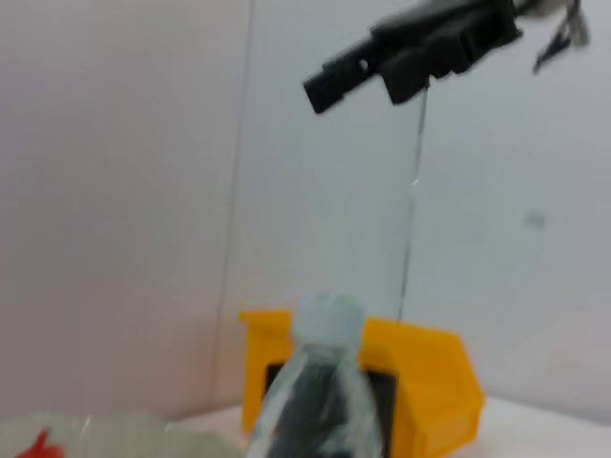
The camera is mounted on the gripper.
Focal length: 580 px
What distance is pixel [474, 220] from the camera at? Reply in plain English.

Roughly 89.5 cm.

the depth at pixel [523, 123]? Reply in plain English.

Close to 86.1 cm.

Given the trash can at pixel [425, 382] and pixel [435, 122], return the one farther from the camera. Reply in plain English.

It would be pixel [435, 122].

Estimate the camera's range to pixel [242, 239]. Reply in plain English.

Pixel [242, 239] sits about 68.7 cm away.

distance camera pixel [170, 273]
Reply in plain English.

Approximately 61.2 cm.

